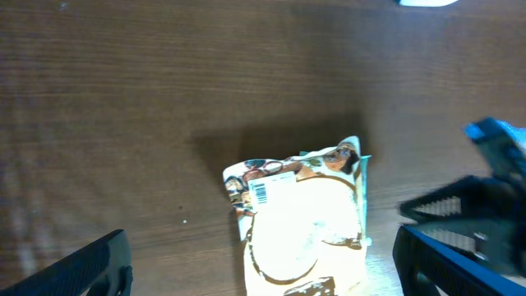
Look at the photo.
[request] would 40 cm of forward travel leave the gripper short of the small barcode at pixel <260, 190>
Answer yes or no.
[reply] No.
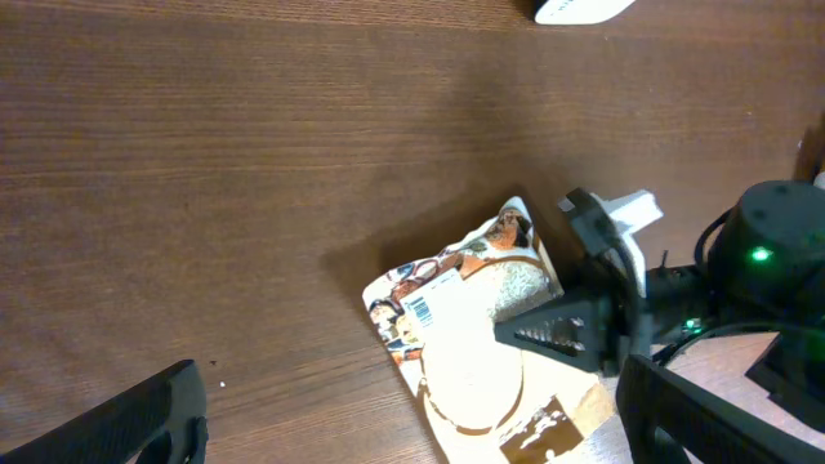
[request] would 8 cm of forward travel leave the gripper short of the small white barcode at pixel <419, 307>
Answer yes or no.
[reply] Yes.
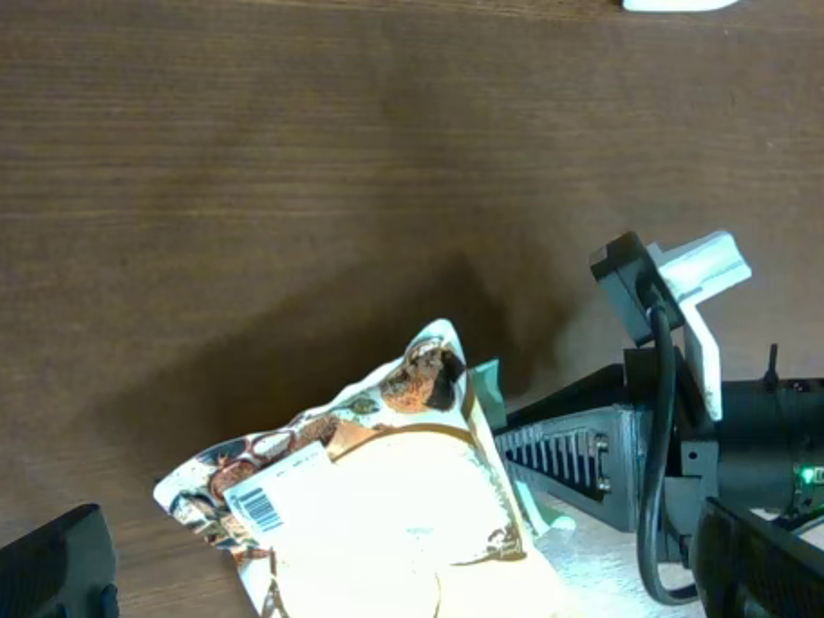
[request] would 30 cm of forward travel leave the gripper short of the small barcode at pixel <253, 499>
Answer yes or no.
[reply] No.
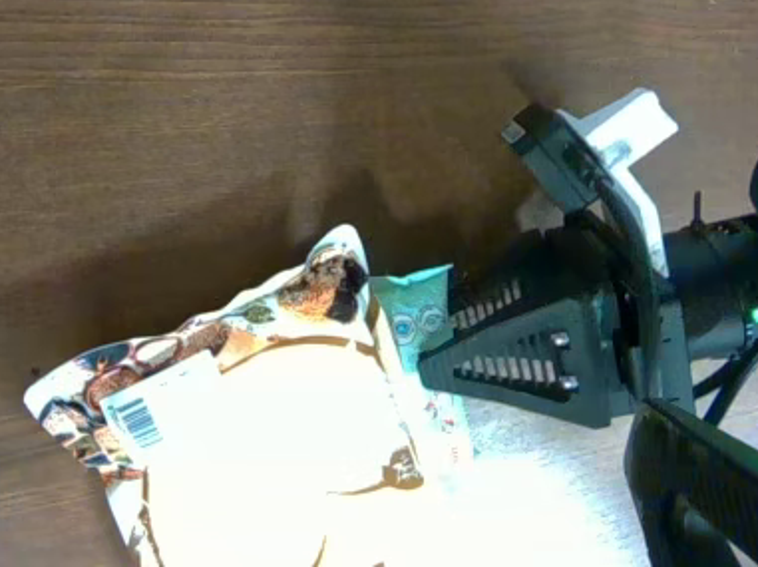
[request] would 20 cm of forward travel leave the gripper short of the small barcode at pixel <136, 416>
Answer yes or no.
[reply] No.
